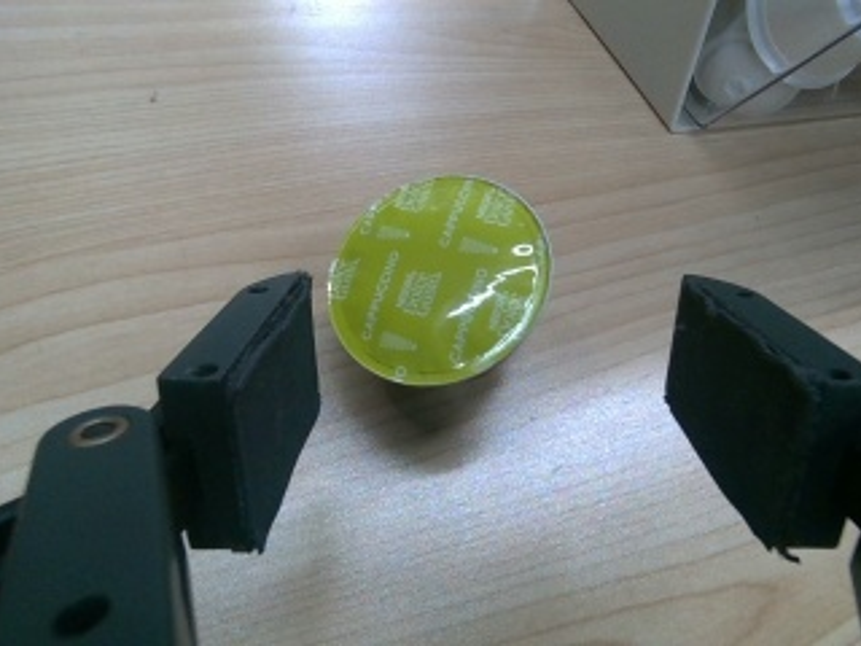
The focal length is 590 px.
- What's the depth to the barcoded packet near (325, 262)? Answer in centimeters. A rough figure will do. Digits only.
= not in the image
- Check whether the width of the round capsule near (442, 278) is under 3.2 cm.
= no
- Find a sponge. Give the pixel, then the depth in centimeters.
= no sponge visible
